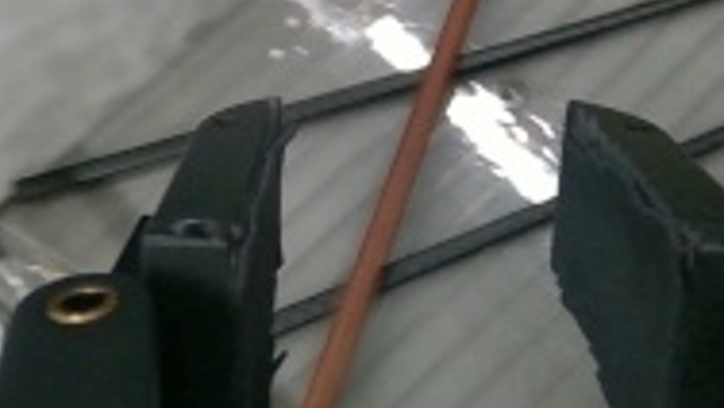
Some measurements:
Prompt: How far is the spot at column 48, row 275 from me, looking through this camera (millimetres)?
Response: 221 millimetres

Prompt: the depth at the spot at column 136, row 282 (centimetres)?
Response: 7.2 centimetres

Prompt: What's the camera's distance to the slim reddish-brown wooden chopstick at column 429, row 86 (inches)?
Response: 8.6 inches

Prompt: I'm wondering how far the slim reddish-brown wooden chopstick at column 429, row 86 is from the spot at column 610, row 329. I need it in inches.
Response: 5.4 inches

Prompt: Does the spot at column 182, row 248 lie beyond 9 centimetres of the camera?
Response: no

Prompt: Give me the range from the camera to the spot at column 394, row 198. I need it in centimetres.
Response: 21.2 centimetres

